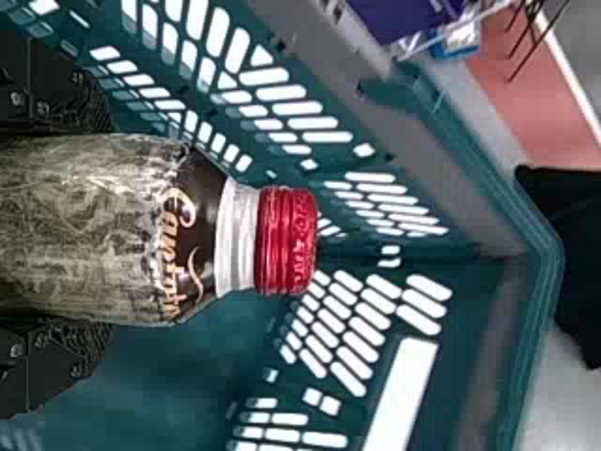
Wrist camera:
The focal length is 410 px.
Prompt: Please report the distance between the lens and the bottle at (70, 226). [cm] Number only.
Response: 12.2

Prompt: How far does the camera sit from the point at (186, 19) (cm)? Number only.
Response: 20.6

